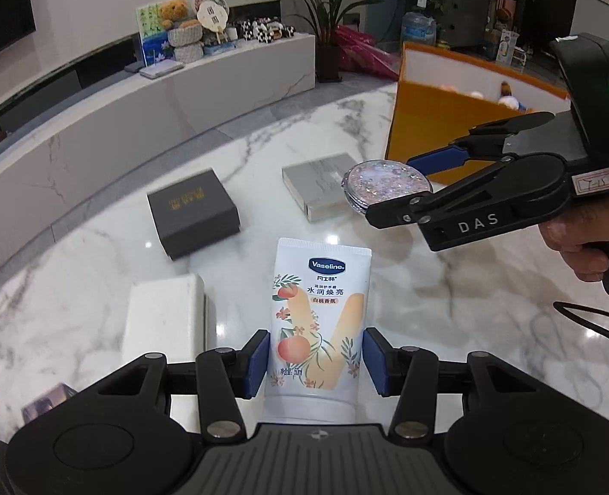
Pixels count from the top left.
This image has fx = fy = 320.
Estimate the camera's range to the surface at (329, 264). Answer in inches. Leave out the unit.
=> 5.6
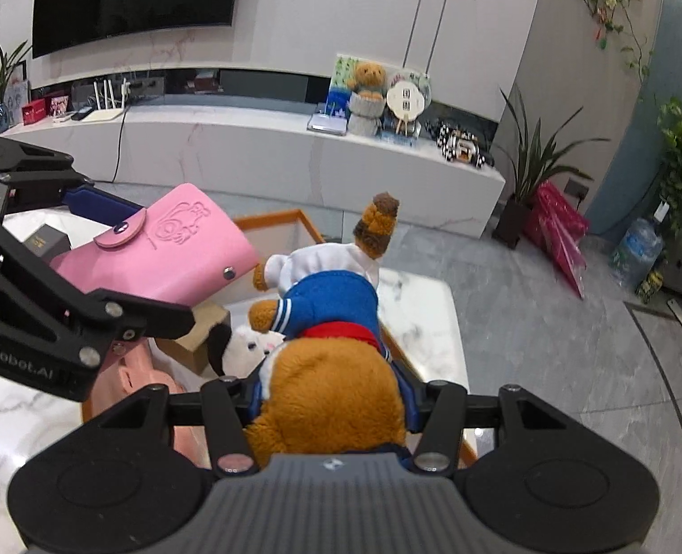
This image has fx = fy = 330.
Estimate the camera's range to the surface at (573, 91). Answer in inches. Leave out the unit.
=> 43.6
